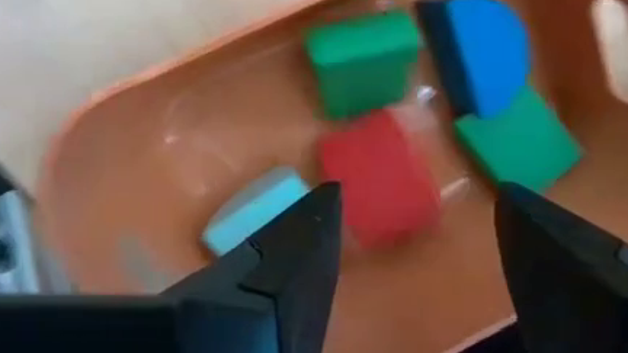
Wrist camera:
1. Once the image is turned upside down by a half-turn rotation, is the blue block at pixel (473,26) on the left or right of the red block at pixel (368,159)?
Left.
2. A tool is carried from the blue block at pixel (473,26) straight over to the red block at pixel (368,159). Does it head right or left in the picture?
Left.
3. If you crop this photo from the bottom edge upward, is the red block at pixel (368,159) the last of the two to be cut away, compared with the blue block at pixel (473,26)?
No.
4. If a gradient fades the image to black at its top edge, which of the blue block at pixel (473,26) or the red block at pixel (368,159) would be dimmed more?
The blue block.
